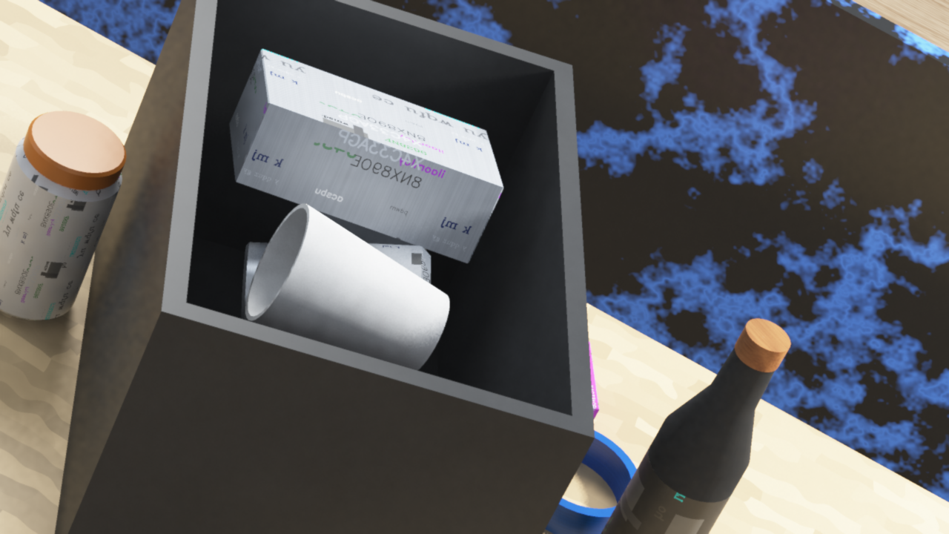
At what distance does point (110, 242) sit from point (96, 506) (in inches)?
10.70

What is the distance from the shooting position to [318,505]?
181.3 centimetres

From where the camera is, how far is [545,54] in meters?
2.414

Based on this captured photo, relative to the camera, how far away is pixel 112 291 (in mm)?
1952

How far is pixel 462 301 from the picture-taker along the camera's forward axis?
2.129 meters

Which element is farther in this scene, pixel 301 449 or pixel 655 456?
pixel 655 456

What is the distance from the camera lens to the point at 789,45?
92.16 inches

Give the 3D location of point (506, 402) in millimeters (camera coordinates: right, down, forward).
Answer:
(18, 77, 1777)

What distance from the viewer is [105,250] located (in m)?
2.048

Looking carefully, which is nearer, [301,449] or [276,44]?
[301,449]

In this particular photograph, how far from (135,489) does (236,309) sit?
322 millimetres

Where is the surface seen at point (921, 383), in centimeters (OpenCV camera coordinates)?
(35.1, 9.2, 244.5)

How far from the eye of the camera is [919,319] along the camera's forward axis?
241.7cm

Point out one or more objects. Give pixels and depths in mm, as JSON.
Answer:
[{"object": "jar", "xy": [55, 211], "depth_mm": 1961}, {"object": "cup", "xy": [344, 293], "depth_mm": 1846}]

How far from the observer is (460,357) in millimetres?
2086

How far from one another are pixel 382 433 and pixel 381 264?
130mm

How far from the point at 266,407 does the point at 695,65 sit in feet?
2.336

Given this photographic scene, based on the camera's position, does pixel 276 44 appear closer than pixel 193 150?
No
